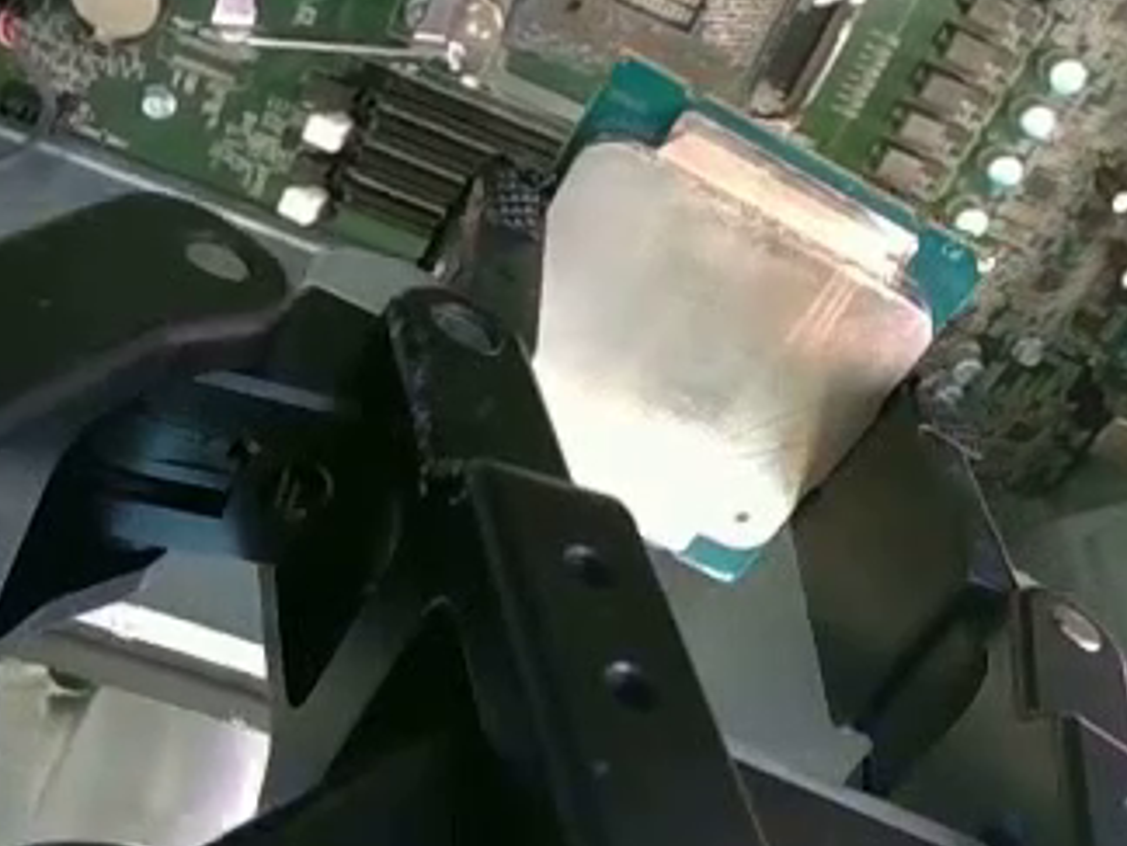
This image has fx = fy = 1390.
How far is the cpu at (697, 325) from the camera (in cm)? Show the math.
True size ≈ 4.1 cm
Opposite edges: (545, 235), (865, 425)
Size in the image = √((865 - 545)² + (425 - 235)²) = 372 px
Depth = focal length · true size / size in the image = 1390 · 4.1 / 372 = 15.3 cm
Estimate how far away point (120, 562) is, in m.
0.100
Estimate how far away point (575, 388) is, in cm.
15.0
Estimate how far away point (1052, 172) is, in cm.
33.4
